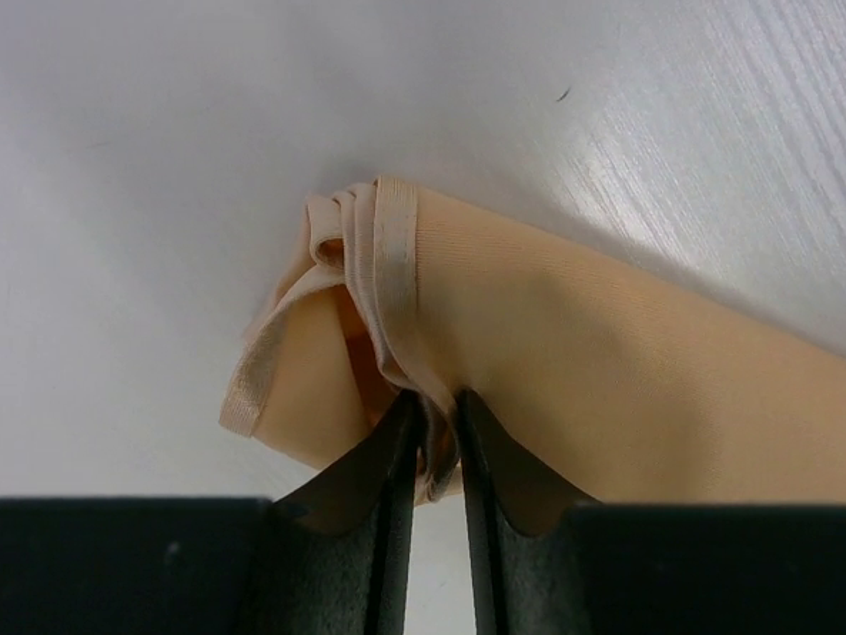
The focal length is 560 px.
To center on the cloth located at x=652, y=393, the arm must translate right.
